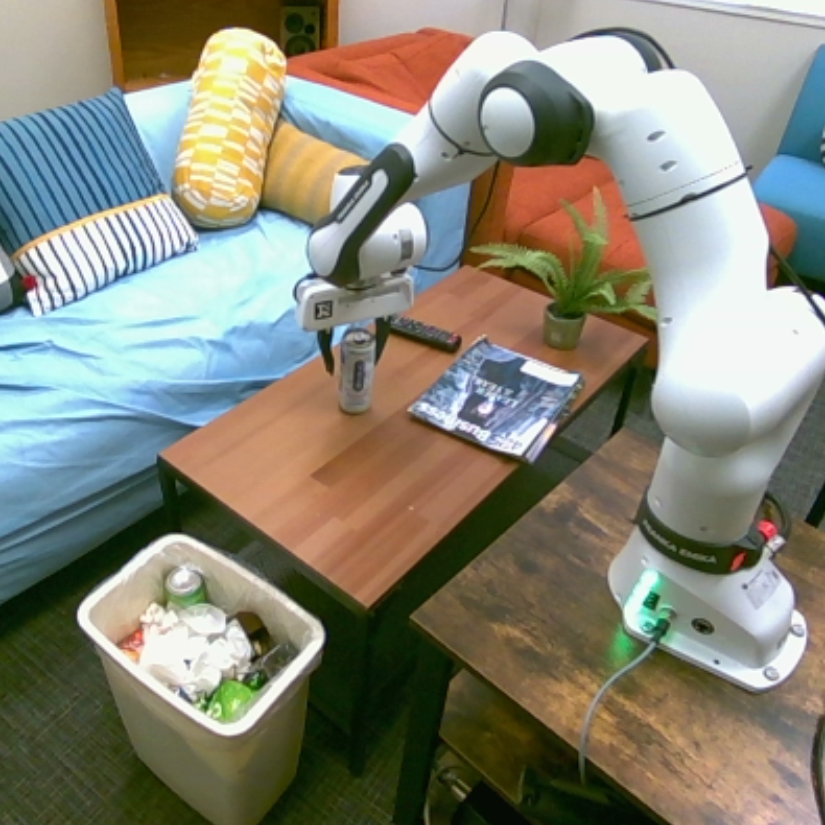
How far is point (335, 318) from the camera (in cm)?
131.6
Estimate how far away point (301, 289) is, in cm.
128.1
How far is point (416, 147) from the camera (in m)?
0.982
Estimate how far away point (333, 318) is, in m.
1.314
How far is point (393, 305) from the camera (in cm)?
134.9
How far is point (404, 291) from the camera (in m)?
1.342
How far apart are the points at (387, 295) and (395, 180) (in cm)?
35.6
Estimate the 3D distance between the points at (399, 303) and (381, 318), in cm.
3.9
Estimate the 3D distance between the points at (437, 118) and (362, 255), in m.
0.221
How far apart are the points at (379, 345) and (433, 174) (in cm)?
45.1
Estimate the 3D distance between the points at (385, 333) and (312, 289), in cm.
17.1
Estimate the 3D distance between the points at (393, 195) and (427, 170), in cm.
5.1
